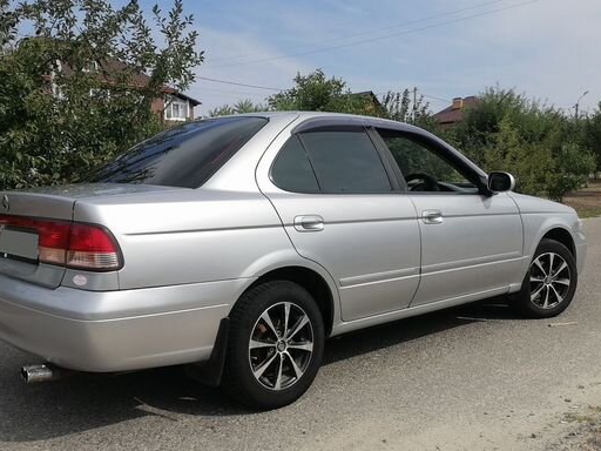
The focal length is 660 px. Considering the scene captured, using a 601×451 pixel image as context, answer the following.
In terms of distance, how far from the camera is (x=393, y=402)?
3923 millimetres

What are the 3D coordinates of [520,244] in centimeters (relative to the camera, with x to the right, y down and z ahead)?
(176, 16, 539)

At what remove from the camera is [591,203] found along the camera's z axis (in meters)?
24.1

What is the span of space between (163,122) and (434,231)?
5.58m

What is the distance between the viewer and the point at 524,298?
569 centimetres

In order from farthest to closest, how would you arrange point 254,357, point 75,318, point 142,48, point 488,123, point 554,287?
point 488,123 → point 142,48 → point 554,287 → point 254,357 → point 75,318

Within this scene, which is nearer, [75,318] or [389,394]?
[75,318]

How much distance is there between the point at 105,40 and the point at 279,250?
5.48 m

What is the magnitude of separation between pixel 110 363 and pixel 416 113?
14.6 metres

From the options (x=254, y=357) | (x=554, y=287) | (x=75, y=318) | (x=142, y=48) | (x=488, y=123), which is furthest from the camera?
(x=488, y=123)

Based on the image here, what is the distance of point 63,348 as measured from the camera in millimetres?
3094

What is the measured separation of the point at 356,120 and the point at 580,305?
333 centimetres

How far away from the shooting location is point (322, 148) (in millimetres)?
4198

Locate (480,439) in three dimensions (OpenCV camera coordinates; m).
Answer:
(0.91, 1.09, 3.40)

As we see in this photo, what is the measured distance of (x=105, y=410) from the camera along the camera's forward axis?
3.75 m

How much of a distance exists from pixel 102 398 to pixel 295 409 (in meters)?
1.17

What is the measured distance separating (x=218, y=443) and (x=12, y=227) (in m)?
1.63

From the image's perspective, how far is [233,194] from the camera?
356cm

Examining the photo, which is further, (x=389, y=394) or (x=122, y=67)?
(x=122, y=67)

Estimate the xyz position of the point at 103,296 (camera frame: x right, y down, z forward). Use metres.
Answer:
(-0.92, 0.33, 3.04)

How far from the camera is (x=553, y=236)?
5933mm

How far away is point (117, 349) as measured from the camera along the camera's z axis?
10.1 ft

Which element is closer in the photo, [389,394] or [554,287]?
[389,394]
